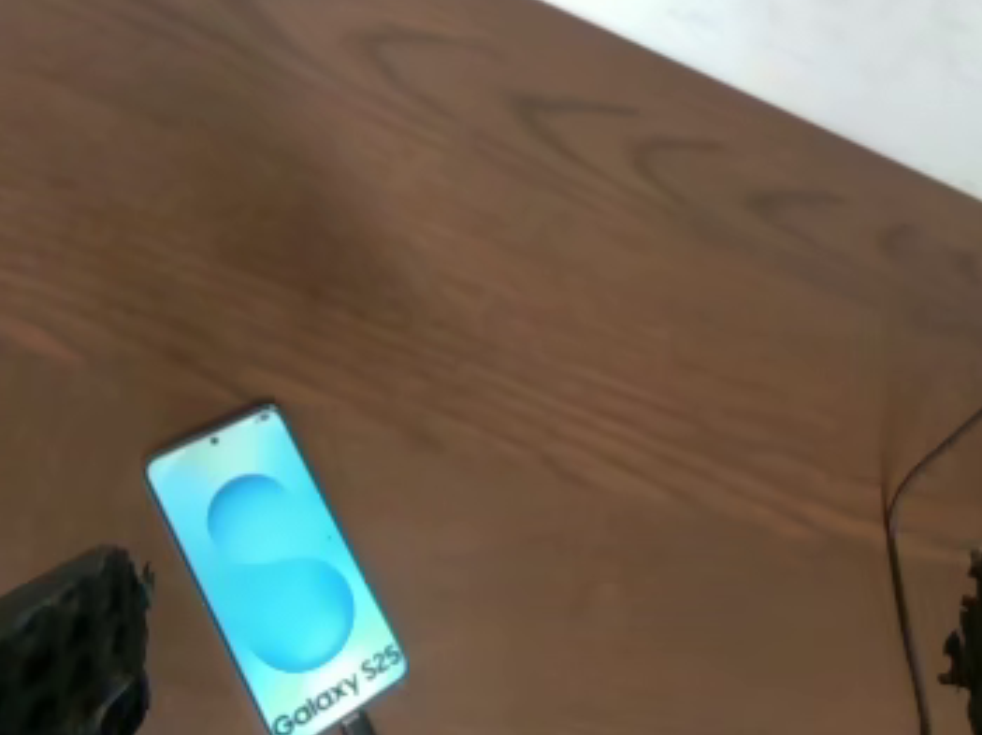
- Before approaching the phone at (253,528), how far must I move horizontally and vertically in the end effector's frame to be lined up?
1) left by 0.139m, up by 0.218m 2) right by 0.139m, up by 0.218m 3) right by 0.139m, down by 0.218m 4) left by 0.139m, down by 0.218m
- 4)
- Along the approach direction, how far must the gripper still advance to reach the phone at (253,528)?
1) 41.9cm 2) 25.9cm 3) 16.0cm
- 2)
